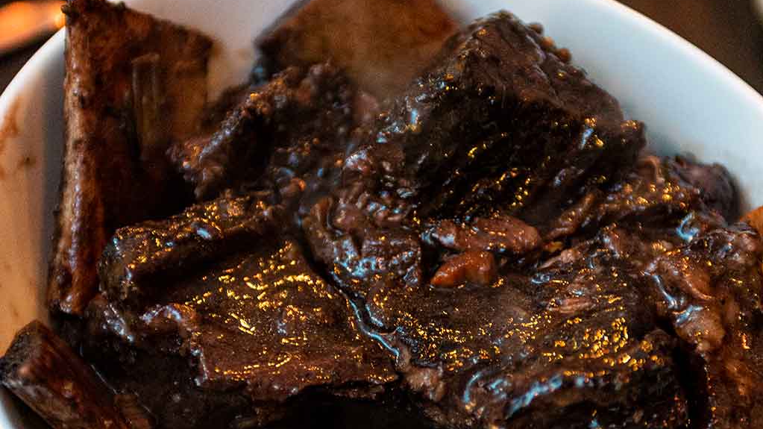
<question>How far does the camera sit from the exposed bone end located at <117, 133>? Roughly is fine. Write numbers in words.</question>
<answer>Fifty-two centimetres.</answer>
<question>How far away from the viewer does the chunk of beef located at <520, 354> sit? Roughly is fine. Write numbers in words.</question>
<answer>Forty-eight centimetres.</answer>
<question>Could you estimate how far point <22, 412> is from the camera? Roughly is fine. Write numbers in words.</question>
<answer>Forty-eight centimetres.</answer>
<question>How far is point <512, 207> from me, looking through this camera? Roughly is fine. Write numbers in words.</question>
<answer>Fifty-three centimetres.</answer>
